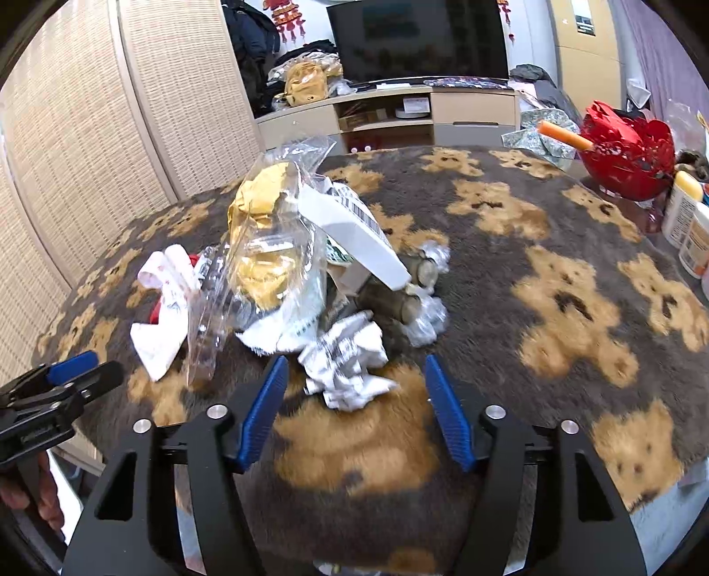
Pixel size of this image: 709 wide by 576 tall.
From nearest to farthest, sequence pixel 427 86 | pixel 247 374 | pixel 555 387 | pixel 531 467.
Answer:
pixel 531 467, pixel 555 387, pixel 247 374, pixel 427 86

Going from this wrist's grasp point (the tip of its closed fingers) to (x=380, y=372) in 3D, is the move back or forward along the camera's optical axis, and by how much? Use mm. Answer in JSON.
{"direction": "forward", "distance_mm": 20}

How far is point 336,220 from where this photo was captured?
10.4 cm

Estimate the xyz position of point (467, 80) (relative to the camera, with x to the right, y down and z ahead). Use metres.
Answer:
(0.642, -1.187, 1.095)

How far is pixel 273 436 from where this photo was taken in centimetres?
13.3

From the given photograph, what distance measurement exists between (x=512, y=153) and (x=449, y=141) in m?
1.05

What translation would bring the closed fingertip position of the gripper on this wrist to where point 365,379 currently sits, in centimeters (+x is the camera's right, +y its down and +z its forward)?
(0.5, 0.9, 0.5)

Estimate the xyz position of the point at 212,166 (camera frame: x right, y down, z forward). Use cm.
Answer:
(-49.5, -43.5, 78.9)

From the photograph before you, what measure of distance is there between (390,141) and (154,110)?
1224 millimetres

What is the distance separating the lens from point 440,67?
3.871 feet

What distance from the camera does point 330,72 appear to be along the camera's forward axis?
3.983 ft

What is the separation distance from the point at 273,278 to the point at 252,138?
1.05 meters

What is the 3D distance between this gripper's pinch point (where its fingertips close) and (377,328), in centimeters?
2.1

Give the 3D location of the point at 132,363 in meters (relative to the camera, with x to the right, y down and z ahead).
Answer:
(-0.214, 0.069, 0.192)

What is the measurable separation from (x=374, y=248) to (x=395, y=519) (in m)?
0.13

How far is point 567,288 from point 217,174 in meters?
1.01

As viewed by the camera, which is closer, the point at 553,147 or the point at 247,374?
the point at 247,374

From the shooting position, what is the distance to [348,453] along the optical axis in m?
0.12

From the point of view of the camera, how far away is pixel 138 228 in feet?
1.65

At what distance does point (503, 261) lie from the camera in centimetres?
19.3

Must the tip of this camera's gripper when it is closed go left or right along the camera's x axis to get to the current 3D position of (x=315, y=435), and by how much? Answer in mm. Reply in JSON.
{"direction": "left", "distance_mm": 22}

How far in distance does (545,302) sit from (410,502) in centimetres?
15.1

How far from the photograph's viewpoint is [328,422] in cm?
13.4

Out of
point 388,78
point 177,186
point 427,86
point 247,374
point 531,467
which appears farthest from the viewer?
point 388,78

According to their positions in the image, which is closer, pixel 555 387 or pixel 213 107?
pixel 555 387

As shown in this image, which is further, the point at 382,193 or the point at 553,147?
the point at 553,147

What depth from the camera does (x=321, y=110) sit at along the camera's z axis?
1.22 meters
